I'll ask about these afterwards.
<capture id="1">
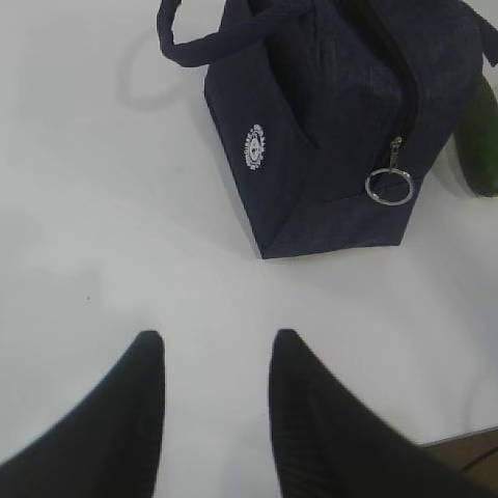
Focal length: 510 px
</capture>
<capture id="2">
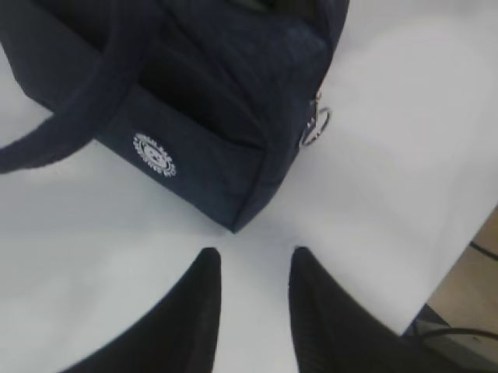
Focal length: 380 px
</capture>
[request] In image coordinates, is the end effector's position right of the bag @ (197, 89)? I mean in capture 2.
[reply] Yes.
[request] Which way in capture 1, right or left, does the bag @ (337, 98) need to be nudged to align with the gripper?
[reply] Left.
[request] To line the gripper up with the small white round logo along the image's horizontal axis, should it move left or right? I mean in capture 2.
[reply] Left.
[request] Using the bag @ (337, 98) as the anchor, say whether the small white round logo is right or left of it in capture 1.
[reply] Left.
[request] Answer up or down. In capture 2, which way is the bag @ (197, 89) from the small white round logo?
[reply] Up.
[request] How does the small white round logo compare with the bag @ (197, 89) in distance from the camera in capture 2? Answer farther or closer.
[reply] Farther.
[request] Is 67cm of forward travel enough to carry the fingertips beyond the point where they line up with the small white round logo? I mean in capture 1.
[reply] Yes.
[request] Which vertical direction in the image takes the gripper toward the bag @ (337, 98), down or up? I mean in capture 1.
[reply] Up.
